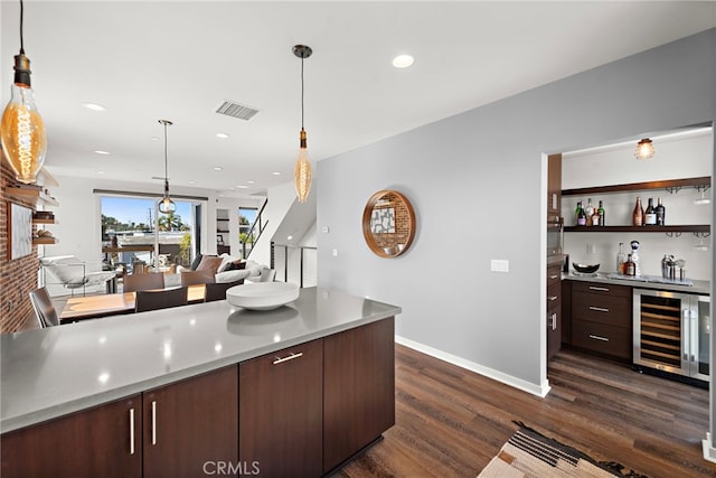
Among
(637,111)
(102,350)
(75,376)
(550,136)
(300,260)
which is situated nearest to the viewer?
(75,376)

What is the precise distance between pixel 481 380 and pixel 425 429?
3.17ft

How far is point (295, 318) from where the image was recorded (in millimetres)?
1780

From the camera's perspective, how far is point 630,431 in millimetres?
2076

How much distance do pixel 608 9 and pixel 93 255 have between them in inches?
371

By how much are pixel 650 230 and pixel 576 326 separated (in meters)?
1.25

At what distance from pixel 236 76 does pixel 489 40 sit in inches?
70.9

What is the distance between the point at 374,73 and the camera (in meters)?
2.27

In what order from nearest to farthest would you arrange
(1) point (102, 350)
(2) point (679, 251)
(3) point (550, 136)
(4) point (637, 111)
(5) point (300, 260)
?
(1) point (102, 350)
(4) point (637, 111)
(3) point (550, 136)
(2) point (679, 251)
(5) point (300, 260)

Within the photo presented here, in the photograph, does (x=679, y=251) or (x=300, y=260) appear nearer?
(x=679, y=251)

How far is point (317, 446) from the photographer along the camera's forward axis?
159 cm

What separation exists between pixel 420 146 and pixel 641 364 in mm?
3096

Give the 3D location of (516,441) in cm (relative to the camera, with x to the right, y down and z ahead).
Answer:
(105, 134, 199)

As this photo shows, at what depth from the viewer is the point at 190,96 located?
2.63 meters

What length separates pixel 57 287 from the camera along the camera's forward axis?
21.2ft

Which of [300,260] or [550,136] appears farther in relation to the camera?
[300,260]

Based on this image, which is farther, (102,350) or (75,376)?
(102,350)

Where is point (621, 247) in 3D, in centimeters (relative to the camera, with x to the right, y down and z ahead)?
(313, 11, 357)

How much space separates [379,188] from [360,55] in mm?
2003

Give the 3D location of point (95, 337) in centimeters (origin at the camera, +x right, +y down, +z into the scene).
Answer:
(-124, 47, 142)

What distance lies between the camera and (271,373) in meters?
1.41

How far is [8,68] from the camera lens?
2.14 meters

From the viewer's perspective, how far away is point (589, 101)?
2.28 m
